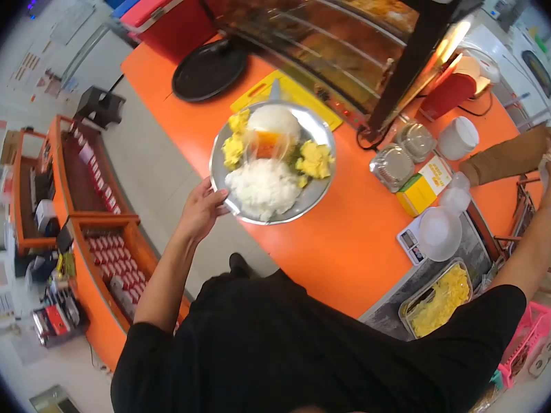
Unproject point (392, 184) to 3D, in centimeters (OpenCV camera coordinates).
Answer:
(36.5, -6.9, 58.5)

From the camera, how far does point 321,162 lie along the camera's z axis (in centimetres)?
33.6

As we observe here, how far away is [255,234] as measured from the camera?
3.020ft

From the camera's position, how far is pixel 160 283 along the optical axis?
1.063 ft

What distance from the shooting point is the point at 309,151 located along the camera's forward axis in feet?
1.121

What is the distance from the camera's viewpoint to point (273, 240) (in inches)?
33.78

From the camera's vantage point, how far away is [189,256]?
14.37 inches

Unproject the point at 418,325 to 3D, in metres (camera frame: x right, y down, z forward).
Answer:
(0.500, 0.415, 0.530)

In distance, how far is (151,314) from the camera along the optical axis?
30.8 centimetres

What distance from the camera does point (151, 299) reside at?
317mm

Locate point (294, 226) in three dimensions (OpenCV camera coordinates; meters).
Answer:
(0.071, 0.075, 0.797)

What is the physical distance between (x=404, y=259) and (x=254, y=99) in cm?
78.4

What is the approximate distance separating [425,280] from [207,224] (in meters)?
0.691

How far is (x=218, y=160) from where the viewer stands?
0.391m
